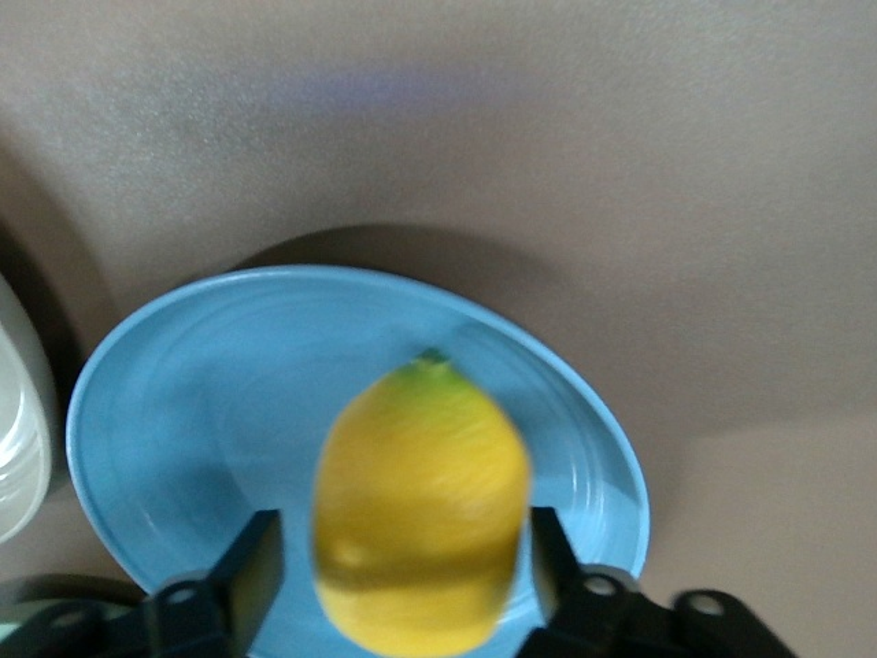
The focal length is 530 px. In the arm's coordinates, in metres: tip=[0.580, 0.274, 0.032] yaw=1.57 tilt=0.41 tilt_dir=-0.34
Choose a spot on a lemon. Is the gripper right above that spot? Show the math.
Lemon: pixel (422, 505)
Going straight down, the gripper lands at: (407, 524)
Gap right in the image ≈ 0.009 m
Gap up in the image ≈ 0.027 m
Image right, in the arm's axes = (cos(yaw), sin(yaw)) = (cos(1.57), sin(1.57)) = (0.001, 1.000)
Image up, in the arm's axes = (-sin(yaw), cos(yaw)) = (-1.000, 0.001)
Move = gap right × image right + gap up × image up = 0.009 × (0.001, 1.000) + 0.027 × (-1.000, 0.001) = (-0.027, 0.009) m
New position = tip + move = (0.580, 0.274) + (-0.027, 0.009) = (0.553, 0.283) m
Distance to move = √((-0.027)² + 0.009²) = 0.028 m
Lined up (within 0.02 m)? 0.028 ≥ 0.02, so no
